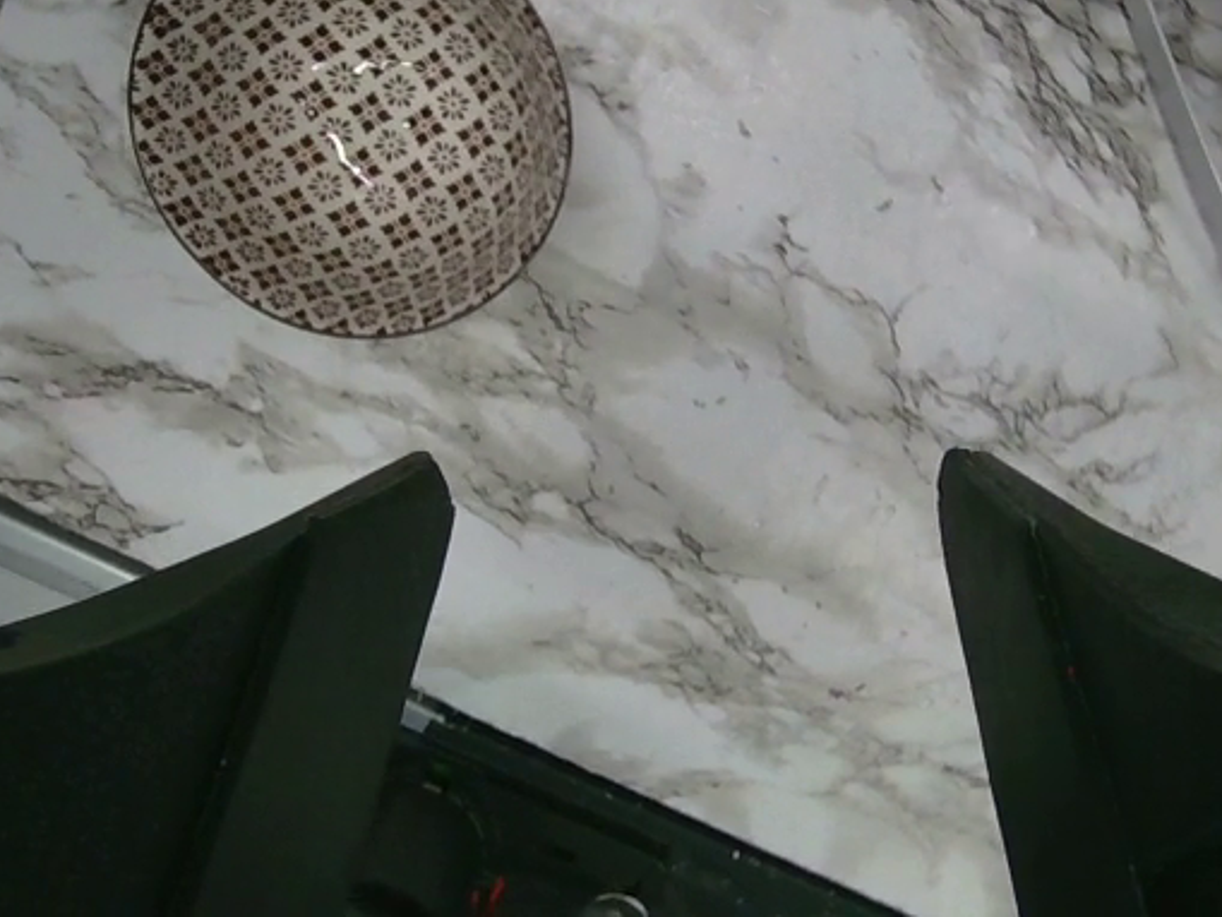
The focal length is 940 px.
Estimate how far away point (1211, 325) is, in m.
0.349
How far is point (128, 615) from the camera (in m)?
0.083
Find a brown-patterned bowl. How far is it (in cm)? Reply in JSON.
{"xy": [349, 102], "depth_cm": 29.4}
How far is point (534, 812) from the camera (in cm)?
36.5
